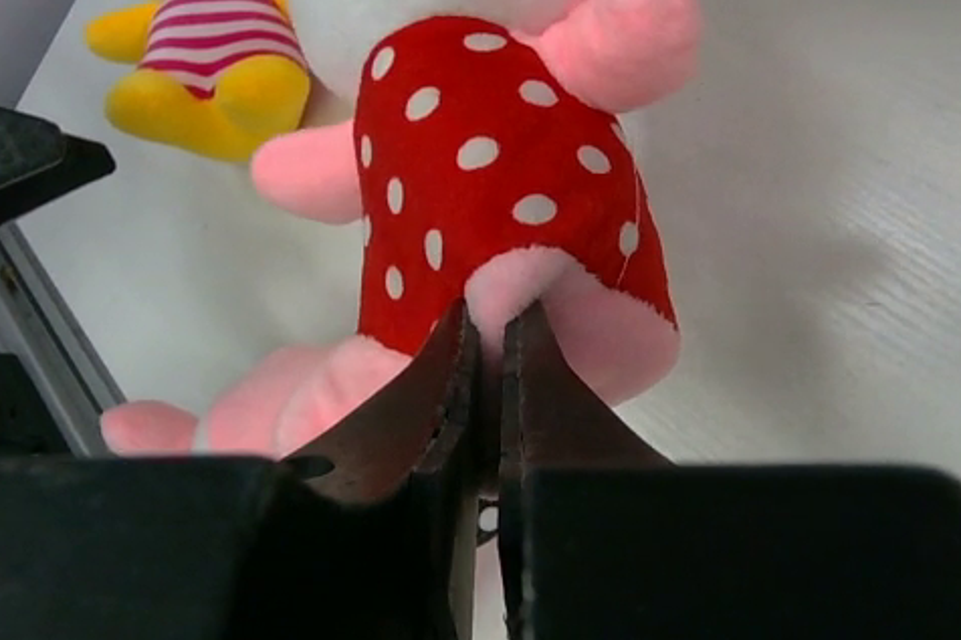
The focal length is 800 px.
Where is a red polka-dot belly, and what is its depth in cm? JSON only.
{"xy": [485, 164], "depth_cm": 15.1}
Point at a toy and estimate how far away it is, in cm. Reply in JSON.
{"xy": [221, 83], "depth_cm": 36.6}
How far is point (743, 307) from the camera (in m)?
0.287
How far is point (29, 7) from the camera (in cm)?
59.4
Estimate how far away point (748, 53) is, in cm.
30.8
